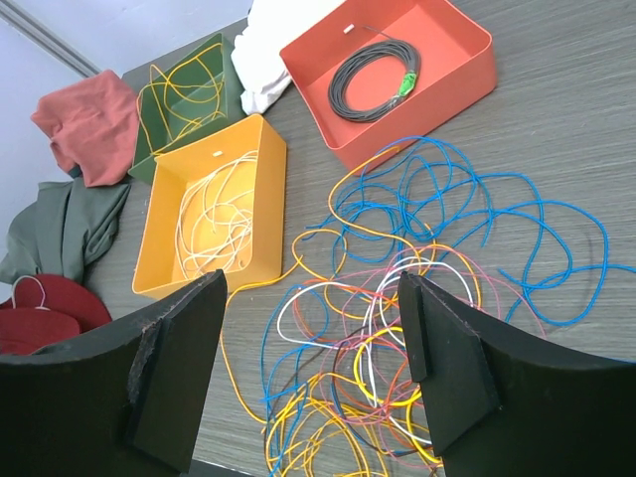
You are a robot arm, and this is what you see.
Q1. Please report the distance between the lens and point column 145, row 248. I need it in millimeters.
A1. 491 millimeters

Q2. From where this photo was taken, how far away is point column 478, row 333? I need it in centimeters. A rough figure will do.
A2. 9 centimeters

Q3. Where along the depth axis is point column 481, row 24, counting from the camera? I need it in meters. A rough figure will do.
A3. 0.44 meters

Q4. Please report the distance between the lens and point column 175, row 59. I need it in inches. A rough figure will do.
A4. 31 inches

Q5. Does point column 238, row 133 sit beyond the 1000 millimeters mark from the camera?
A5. no

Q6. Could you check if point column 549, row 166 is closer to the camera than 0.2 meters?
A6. no

